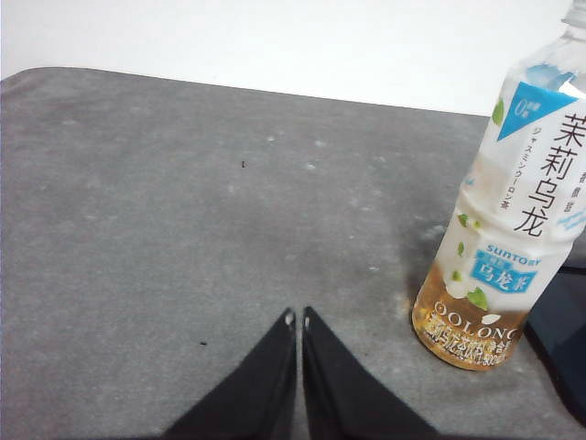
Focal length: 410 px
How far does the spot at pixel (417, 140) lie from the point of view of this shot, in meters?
About 0.587 m
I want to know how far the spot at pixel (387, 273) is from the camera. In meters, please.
About 0.332 m
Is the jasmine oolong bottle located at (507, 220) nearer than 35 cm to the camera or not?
Yes
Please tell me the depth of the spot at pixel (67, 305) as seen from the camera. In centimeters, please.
About 26.4 cm
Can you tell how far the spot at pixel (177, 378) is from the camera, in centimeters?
About 23.2 cm
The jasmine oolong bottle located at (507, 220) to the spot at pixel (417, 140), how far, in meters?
About 0.403 m
